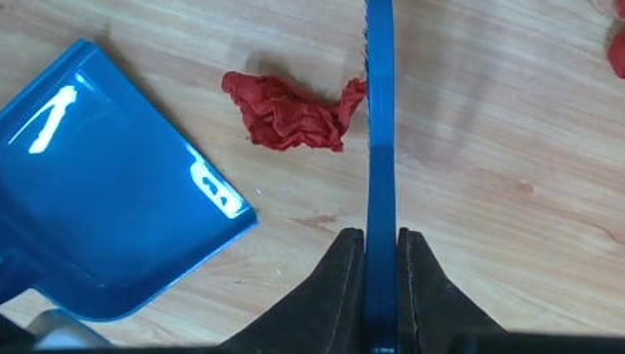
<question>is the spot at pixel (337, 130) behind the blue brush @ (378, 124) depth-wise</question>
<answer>yes</answer>
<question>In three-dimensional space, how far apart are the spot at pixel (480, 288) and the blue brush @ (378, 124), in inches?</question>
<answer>around 8.2 in</answer>
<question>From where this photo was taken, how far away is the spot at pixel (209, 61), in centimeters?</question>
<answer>around 28.9 cm</answer>
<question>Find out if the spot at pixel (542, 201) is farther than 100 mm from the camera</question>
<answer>yes</answer>
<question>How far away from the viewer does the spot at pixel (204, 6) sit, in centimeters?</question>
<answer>around 27.6 cm</answer>
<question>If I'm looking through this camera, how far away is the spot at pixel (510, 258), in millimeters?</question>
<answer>around 305 mm</answer>
